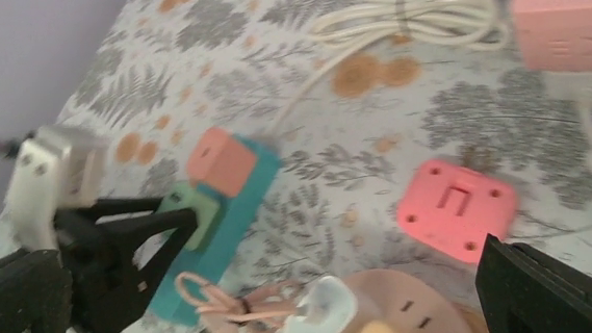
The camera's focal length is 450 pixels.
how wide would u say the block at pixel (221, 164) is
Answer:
0.048 m
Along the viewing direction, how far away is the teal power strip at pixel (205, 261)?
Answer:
0.347 m
